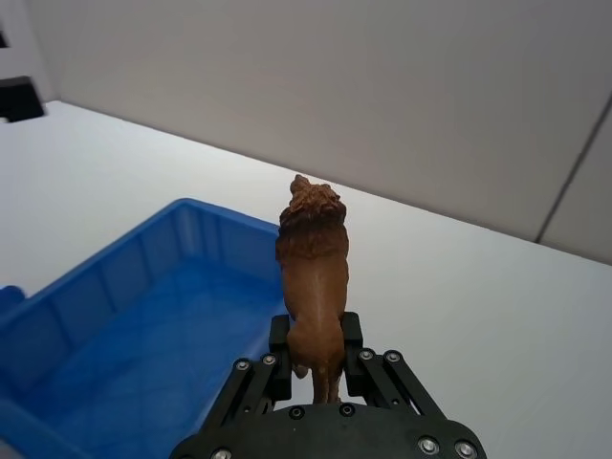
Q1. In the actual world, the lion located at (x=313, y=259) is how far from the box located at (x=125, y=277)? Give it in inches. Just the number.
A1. 10.1

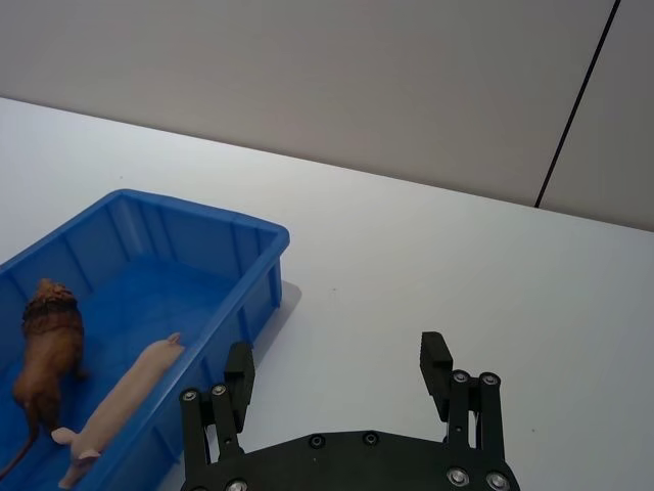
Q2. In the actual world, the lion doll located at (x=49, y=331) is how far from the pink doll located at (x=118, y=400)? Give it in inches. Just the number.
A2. 2.8

